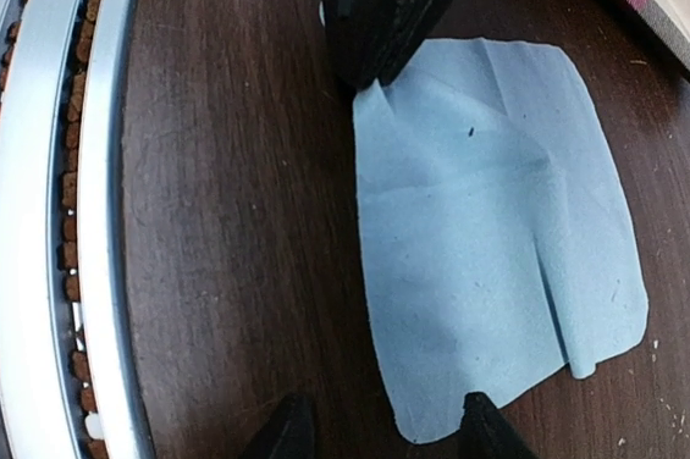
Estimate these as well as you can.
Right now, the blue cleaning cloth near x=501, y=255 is 6.2 cm from the gripper tips.
